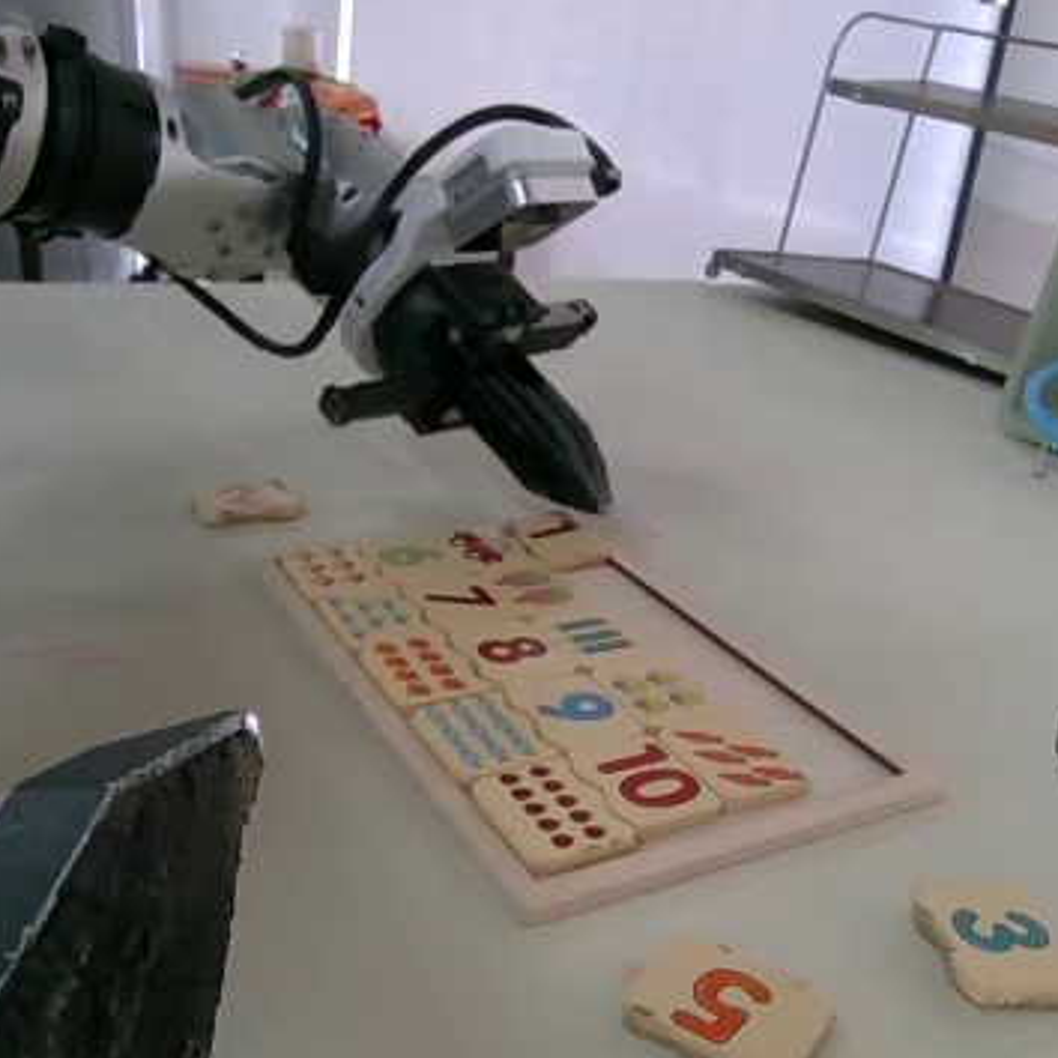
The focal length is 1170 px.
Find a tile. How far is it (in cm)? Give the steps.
Location: (739, 1017)
Edges: (643, 968), (811, 1052)
Span in the image = sqrt((811 - 643)^2 + (1052 - 968)^2) = 188 px
Real span: about 3.6 cm
Distance from the camera = focal length * real span / span in the image = 1170 * 3.6 / 188 = 22.4 cm
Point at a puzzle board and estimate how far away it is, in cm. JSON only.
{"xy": [712, 688], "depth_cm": 34.2}
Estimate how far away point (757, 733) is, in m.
0.316
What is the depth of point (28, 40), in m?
0.364
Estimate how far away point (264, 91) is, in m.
0.455
